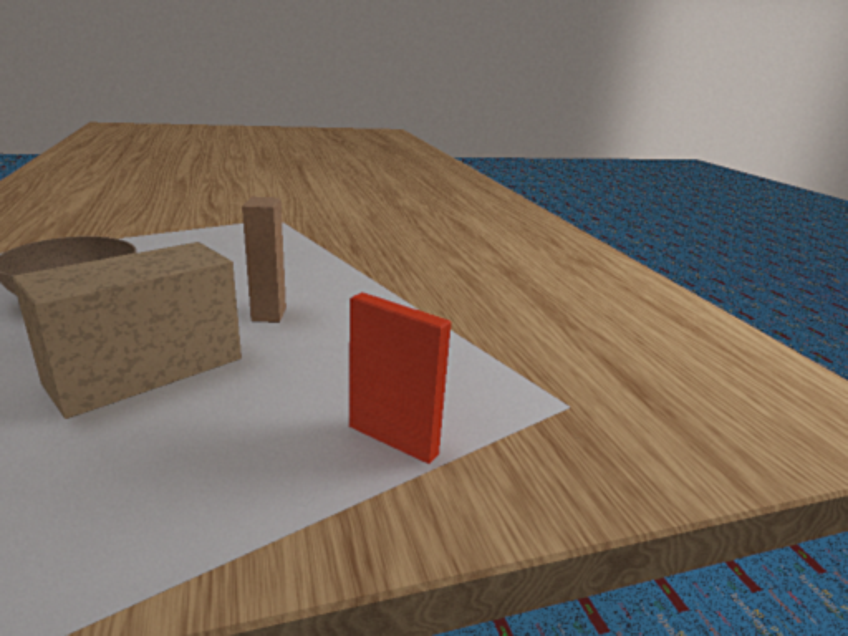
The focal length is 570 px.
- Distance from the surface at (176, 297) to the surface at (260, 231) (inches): 3.0
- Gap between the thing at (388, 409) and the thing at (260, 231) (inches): 4.6
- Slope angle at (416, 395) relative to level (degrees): 90
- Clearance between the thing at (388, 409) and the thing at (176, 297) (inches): 3.5
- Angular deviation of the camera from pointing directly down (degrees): 64
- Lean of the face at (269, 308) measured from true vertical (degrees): 0
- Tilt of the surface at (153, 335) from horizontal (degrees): 90
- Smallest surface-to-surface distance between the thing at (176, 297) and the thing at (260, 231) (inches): 1.1
